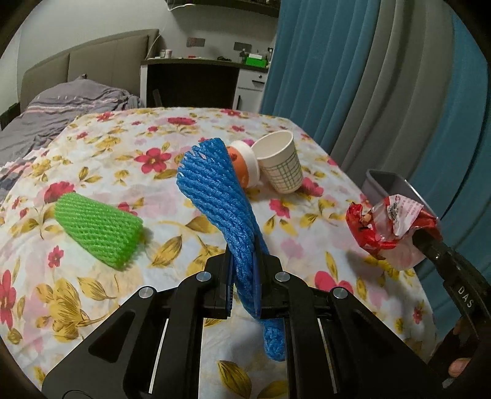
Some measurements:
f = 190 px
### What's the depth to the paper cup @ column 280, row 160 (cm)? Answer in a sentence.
From where the picture was taken, the paper cup @ column 280, row 160 is about 23.7 cm away.

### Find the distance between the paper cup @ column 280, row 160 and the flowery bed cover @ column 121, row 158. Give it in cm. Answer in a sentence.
Measured point to point, the paper cup @ column 280, row 160 and the flowery bed cover @ column 121, row 158 are 27.8 cm apart.

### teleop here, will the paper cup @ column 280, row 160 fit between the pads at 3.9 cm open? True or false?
false

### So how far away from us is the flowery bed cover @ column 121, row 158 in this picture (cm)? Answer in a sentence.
The flowery bed cover @ column 121, row 158 is at a depth of 28.8 cm.

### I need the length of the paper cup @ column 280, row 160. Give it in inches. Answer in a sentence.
Measured end to end, the paper cup @ column 280, row 160 is approximately 3.7 in.

